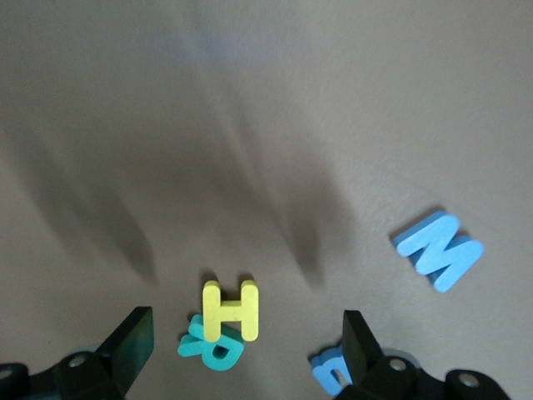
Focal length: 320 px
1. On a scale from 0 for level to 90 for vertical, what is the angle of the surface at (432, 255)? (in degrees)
1°
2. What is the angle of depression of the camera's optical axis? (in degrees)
74°
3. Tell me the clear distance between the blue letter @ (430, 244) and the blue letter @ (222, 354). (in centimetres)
10 centimetres
